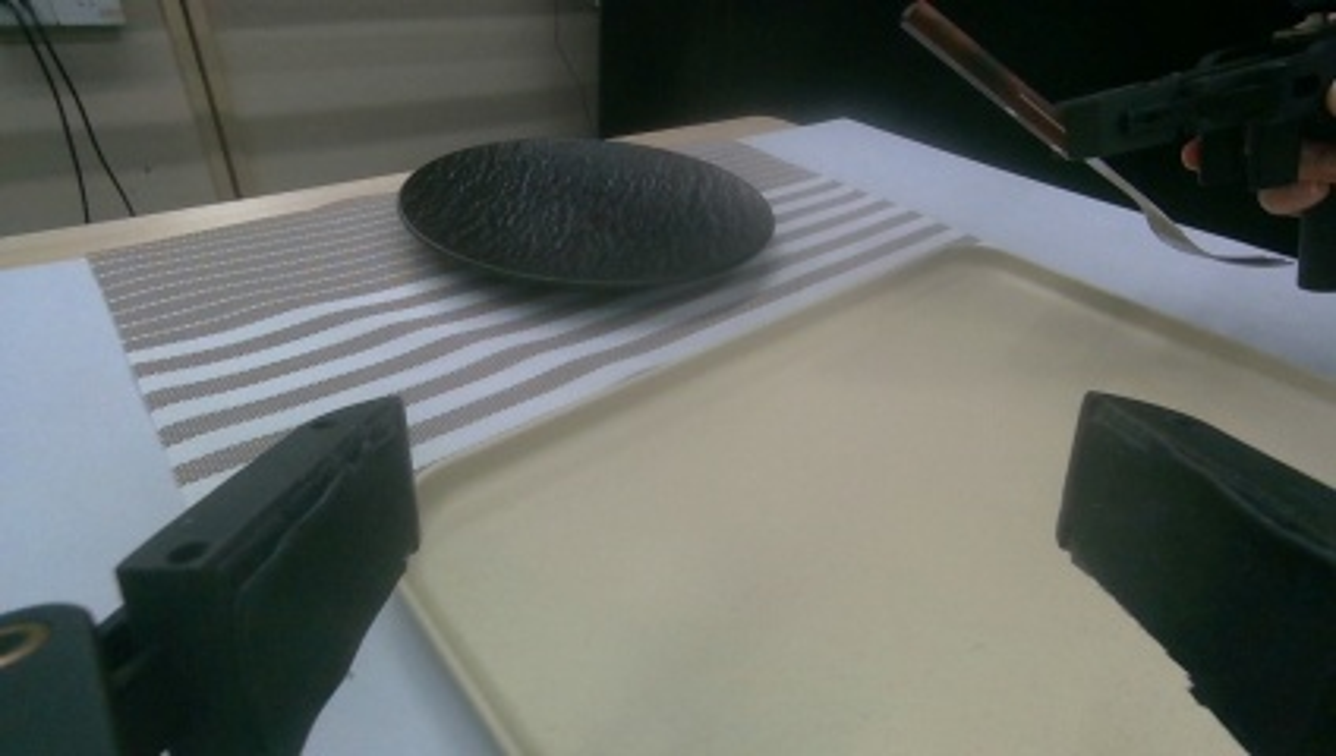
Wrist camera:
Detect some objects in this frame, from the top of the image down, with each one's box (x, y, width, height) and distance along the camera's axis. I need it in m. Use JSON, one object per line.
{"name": "black round plate", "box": [400, 139, 375, 148], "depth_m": 0.403}
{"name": "striped placemat", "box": [91, 142, 873, 359], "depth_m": 0.286}
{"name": "beige plastic tray", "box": [406, 249, 930, 507], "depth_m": 0.228}

